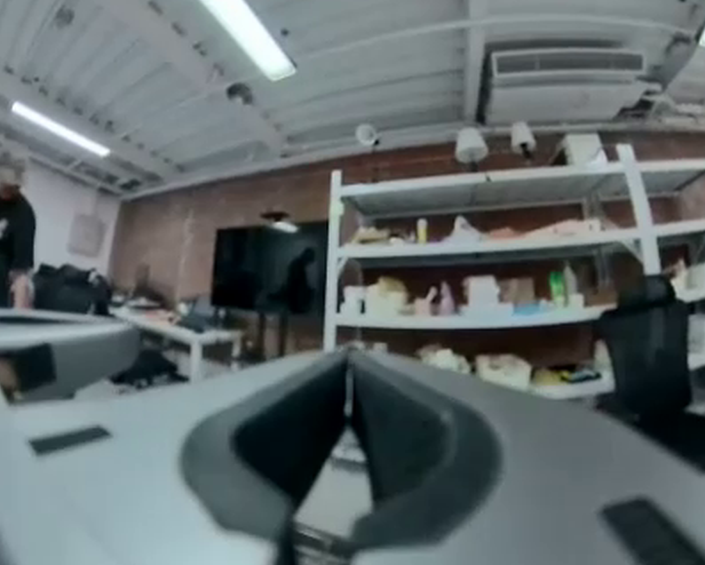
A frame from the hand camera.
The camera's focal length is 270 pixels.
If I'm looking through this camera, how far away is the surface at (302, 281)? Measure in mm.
approx. 1974 mm
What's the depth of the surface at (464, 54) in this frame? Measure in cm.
approx. 143.2 cm
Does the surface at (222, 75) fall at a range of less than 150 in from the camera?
yes
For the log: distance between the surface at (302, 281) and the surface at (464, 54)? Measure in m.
approx. 2.118 m
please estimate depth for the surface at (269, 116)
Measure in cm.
approx. 225.0 cm
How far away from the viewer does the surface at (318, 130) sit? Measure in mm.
approx. 2510 mm
